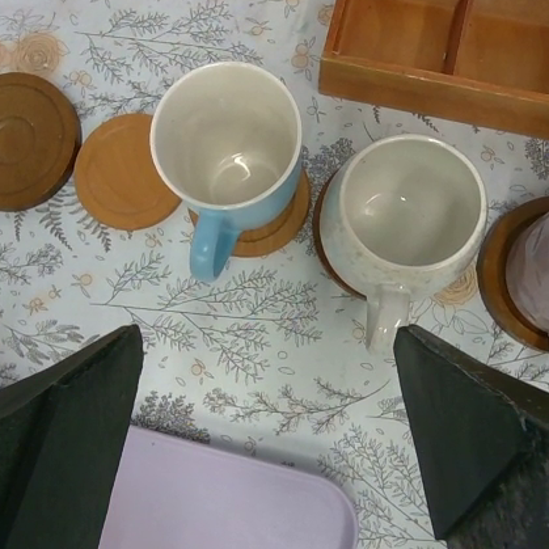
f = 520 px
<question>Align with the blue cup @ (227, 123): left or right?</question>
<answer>left</answer>
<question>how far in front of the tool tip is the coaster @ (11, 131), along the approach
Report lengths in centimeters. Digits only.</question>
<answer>25.5</answer>
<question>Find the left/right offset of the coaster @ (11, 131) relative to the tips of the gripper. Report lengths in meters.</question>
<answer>left 0.201</answer>
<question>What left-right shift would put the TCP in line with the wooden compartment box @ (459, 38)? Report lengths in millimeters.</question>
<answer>right 125</answer>
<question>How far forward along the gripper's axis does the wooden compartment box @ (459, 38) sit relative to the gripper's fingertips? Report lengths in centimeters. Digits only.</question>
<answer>25.7</answer>
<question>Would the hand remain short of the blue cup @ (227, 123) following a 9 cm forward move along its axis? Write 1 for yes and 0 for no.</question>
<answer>1</answer>
